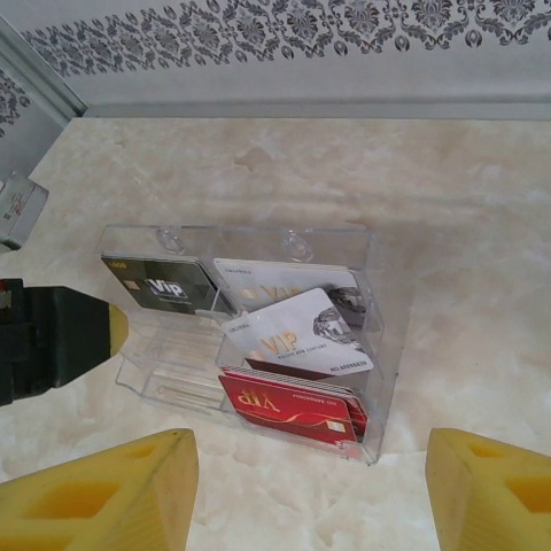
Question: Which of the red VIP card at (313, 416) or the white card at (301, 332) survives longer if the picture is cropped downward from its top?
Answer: The red VIP card

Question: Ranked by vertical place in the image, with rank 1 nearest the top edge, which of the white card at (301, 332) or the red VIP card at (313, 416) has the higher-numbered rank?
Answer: The red VIP card

